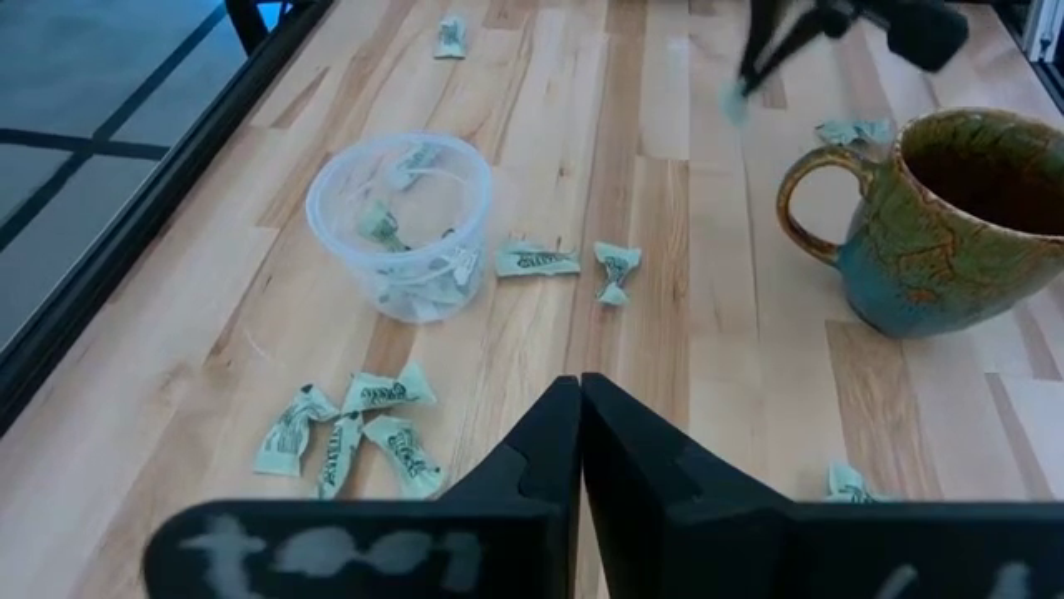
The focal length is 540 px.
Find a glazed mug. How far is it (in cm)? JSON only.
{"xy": [951, 250], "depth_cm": 26.2}
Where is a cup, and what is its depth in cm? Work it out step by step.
Location: (401, 192)
Edge pixels: (398, 135), (398, 318)
Size in pixels = 318 - 135 = 183 px
Actual size ≈ 11.3 cm
Distance = focal length × actual size / size in pixels = 540 × 11.3 / 183 = 33.3 cm
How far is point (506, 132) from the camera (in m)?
0.47
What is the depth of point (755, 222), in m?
0.40
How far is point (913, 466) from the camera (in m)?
0.29
